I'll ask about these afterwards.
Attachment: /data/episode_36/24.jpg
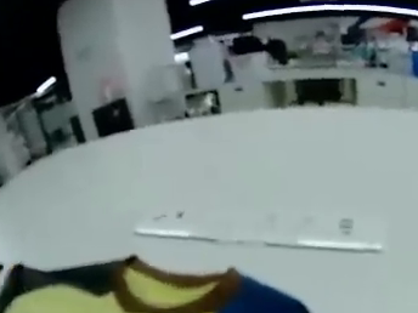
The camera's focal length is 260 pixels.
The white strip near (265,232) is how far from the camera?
258 millimeters
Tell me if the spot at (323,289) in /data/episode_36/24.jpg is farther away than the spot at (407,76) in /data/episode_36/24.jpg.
no
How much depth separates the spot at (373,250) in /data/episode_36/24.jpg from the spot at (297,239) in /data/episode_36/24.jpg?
45 millimeters
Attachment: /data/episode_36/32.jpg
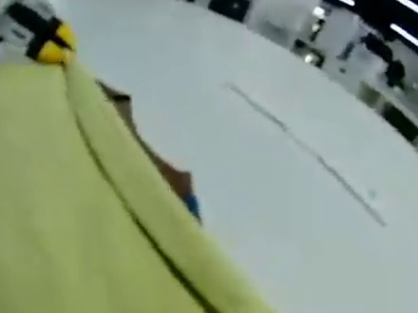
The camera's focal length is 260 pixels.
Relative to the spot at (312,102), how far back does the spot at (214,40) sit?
128 millimeters
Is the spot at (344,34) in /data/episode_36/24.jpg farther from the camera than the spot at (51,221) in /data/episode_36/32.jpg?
yes
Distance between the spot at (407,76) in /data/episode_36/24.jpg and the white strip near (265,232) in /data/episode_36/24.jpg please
2468 millimeters
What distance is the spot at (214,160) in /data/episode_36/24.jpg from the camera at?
494 millimeters
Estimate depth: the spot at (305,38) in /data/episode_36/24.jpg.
5366 millimeters
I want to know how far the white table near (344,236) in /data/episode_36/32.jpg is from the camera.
198 millimeters
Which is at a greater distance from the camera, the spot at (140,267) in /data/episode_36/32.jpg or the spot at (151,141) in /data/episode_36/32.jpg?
the spot at (151,141) in /data/episode_36/32.jpg
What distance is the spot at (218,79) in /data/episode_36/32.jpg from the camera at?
381 millimeters
